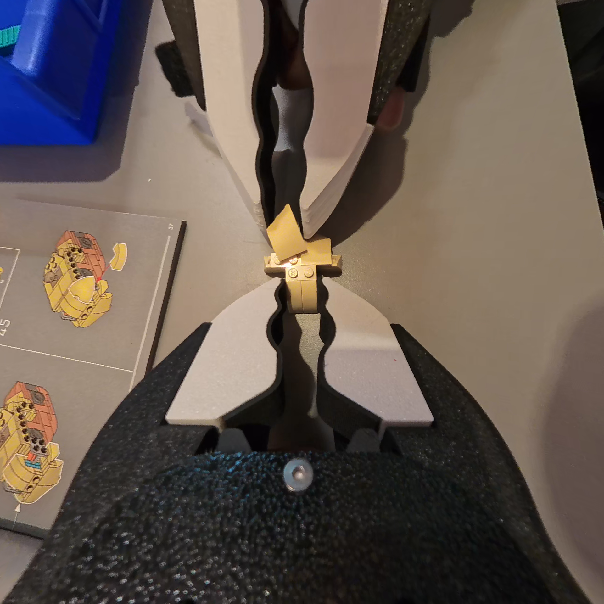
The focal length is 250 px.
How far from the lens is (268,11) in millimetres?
85

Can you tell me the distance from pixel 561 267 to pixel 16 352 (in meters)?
0.316

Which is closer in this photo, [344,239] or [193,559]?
[193,559]

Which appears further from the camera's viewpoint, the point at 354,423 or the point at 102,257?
the point at 102,257

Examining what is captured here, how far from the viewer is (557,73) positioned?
0.507 feet

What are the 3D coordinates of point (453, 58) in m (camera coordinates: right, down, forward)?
(0.097, -0.156, 0.162)

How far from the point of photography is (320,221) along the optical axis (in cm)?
12.4

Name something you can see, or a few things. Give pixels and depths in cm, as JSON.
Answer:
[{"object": "desk", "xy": [457, 228], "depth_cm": 14.5}, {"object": "tan brick assembly", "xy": [302, 294], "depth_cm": 13.2}, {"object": "grey instruction booklet", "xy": [108, 327], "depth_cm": 15.0}, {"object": "small page number", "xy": [170, 226], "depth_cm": 15.6}]

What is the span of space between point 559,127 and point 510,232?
72 mm

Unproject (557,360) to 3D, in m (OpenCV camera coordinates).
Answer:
(0.131, 0.030, 0.130)

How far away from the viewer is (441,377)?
2.91 inches

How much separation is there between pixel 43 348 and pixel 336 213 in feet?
0.632

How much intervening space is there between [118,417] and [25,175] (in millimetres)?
218

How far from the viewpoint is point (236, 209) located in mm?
159

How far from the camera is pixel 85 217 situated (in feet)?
0.537

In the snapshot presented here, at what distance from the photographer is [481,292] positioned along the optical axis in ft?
0.453

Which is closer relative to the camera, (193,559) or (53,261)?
(193,559)

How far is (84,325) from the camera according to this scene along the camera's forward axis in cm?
15.2
